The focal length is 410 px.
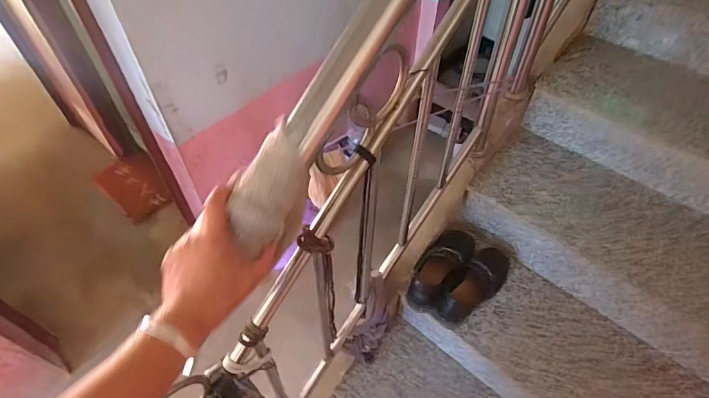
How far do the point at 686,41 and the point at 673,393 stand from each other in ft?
2.561

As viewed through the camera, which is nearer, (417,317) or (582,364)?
(582,364)

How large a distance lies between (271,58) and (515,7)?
1210mm

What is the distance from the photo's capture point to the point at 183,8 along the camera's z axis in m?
1.428

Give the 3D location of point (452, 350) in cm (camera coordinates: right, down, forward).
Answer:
(24.4, 37.6, 101.2)

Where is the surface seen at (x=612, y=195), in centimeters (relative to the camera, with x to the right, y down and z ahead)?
(58.8, -0.8, 92.6)

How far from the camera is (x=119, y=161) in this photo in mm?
2496

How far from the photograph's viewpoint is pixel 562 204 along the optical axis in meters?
0.926

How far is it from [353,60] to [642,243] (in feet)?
2.541

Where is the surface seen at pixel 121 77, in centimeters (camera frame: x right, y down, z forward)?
(-87.6, -45.8, 153.1)

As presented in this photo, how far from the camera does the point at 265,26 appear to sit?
65.52 inches

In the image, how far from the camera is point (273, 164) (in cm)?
43.1

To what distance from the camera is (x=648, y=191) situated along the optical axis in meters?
0.922

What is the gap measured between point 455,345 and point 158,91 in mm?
1314

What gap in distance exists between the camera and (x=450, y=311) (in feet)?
3.054

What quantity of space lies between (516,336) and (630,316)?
9.34 inches

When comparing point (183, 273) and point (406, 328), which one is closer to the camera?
point (183, 273)

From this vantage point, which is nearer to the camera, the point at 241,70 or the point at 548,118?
the point at 548,118

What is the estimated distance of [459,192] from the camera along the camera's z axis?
1.002m

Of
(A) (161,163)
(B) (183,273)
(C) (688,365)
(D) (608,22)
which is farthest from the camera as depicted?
(A) (161,163)

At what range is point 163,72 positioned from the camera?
1471 millimetres

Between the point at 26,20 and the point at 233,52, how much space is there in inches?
52.20

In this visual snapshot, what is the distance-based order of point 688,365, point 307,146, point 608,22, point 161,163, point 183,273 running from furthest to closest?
1. point 161,163
2. point 608,22
3. point 688,365
4. point 307,146
5. point 183,273
